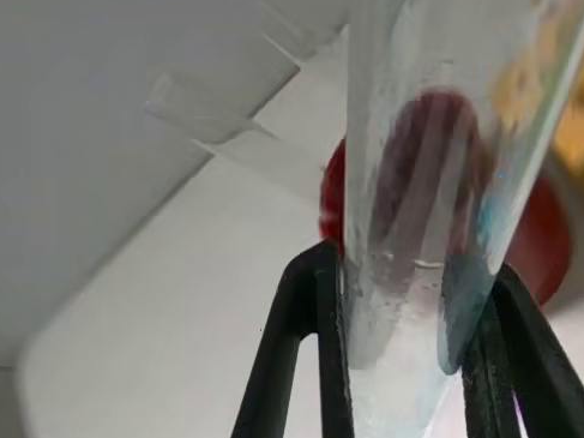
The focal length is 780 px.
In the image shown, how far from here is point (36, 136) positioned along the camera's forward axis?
45.6 cm

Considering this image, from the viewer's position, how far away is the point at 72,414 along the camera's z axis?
0.52 metres

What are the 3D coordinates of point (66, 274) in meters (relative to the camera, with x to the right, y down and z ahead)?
(-0.156, 0.040, 0.548)

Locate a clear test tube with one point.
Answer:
(428, 109)

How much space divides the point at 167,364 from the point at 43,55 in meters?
0.19

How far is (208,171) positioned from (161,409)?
0.15 m

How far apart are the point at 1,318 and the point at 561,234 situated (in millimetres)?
403

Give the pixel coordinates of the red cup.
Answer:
(537, 235)

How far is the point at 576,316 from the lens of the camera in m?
0.33

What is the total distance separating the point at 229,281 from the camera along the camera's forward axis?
46.6cm

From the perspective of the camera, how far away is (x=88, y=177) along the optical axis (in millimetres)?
493

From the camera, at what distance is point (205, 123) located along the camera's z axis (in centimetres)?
49.2

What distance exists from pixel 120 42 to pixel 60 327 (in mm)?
227

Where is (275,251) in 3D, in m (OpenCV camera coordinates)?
(-0.009, 0.019, 0.449)

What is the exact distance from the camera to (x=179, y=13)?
430mm

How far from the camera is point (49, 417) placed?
1.756ft
